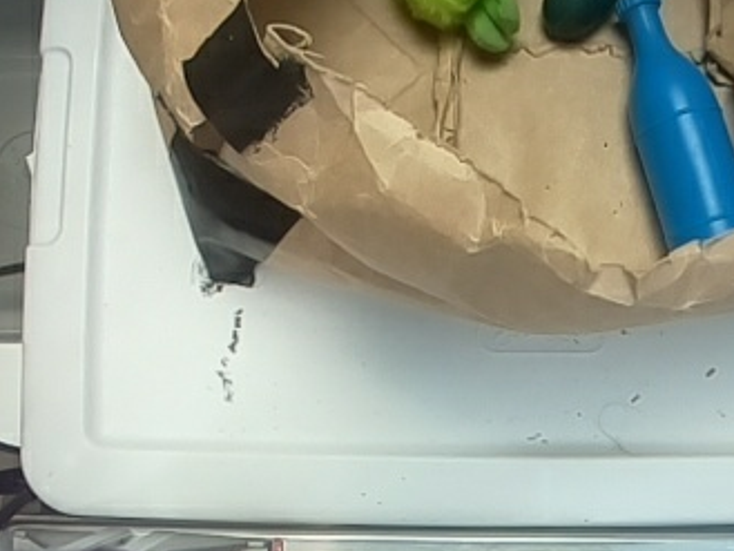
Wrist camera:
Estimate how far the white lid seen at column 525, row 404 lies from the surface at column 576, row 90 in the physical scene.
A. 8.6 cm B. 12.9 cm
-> B. 12.9 cm
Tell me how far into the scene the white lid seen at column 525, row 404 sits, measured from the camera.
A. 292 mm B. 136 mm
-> A. 292 mm
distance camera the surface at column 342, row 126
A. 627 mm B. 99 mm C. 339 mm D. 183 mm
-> D. 183 mm
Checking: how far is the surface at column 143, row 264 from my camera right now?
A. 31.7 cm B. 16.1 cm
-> A. 31.7 cm
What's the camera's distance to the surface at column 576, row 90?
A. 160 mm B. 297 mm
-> B. 297 mm
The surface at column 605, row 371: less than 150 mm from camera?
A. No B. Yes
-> A. No
